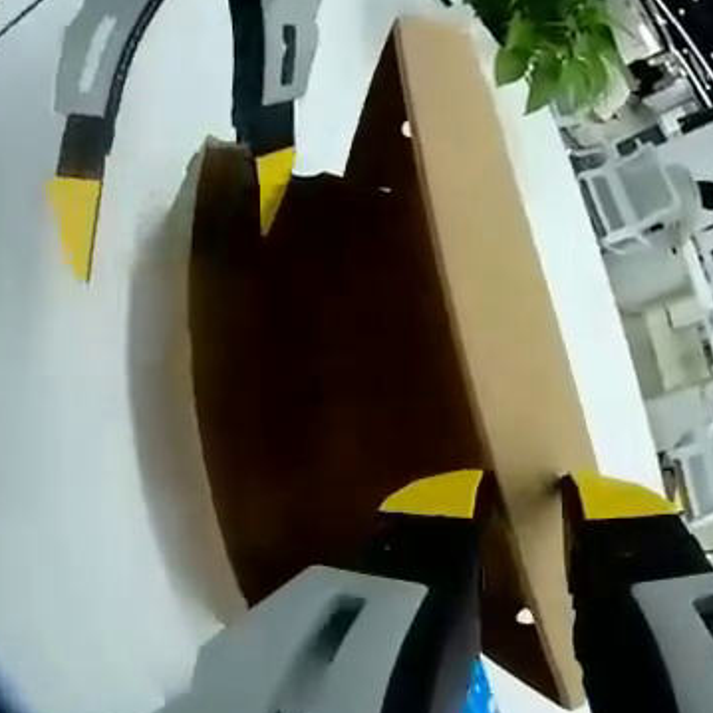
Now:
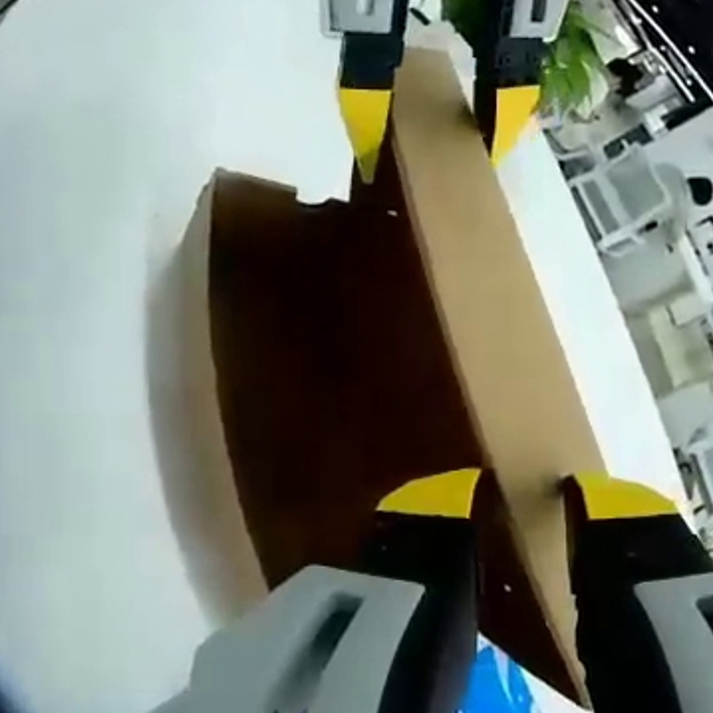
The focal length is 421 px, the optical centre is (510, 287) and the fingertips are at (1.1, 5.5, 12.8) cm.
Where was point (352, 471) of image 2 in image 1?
[335, 459]
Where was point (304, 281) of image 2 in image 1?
[292, 253]
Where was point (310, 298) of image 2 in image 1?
[298, 272]
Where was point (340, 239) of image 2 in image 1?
[332, 215]
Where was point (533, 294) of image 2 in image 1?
[540, 287]
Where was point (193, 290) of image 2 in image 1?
[177, 261]
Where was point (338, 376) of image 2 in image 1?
[321, 354]
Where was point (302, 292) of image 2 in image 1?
[290, 266]
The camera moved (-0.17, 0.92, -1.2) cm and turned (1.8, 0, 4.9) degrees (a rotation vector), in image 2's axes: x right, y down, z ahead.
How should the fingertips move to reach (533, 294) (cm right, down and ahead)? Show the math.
Match in image 1: (540, 287)
Lens distortion: small
Without the rotation = (540, 287) rotated by (-1.8, 0, -4.9) degrees = (540, 298)
Parallax in x = 540 - 533 = 7 px, too small to triangulate
Depth by eye ≈ 14.1 cm
Right of the camera = (x - centre x) · depth / focal length = (533 - 510) · 14.1 / 421 = 0.8 cm
Down from the camera = (y - centre y) · depth / focal length = (294 - 287) · 14.1 / 421 = 0.2 cm
From the fingertips = (right, down, depth) - fingertips = (0.8, 0.2, 14.1) - (1.1, 5.5, 12.8) = (-0.3, -5.3, 1.3) cm
Is that point where the fingertips would close? no
